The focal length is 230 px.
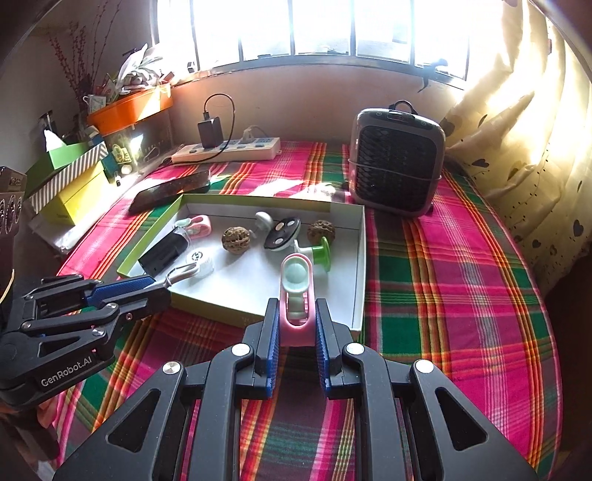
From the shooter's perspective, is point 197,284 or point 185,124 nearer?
point 197,284

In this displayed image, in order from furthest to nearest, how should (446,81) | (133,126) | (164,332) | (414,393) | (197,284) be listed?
(133,126) > (446,81) > (197,284) > (164,332) > (414,393)

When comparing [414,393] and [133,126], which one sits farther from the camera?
[133,126]

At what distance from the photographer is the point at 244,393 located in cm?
6.6

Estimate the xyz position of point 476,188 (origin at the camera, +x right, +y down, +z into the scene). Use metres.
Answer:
(0.380, -0.124, 0.353)

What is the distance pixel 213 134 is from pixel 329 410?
0.51m

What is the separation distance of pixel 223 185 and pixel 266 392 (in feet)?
1.15

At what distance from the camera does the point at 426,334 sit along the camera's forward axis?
0.17 m

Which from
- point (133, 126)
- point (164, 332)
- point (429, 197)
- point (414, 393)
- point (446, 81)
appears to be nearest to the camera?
point (414, 393)

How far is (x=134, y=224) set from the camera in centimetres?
30.7

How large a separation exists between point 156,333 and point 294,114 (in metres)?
0.53

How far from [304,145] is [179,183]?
0.28 metres

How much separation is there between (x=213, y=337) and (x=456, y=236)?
12.29 inches

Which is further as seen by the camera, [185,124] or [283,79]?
[185,124]

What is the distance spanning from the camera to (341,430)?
0.12 meters

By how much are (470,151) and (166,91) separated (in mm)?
769

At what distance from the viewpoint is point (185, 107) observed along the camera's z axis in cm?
52.4

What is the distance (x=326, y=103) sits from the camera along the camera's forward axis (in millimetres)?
453

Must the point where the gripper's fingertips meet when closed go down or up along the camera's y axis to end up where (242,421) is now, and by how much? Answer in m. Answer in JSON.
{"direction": "down", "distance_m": 0.089}

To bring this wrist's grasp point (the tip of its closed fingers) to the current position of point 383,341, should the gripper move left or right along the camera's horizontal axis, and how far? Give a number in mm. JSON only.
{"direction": "right", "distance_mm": 73}

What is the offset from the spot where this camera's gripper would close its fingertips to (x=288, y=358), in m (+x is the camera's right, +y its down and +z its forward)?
(-0.006, 0.050, 0.035)

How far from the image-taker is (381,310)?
0.19 meters

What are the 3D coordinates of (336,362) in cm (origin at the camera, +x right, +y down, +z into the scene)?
(1.5, 4.1, 7.3)

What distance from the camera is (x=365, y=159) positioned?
0.25m

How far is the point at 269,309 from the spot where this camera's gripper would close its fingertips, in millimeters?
26

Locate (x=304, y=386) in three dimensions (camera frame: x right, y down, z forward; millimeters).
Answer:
(8, 103, 148)

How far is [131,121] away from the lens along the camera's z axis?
391 mm
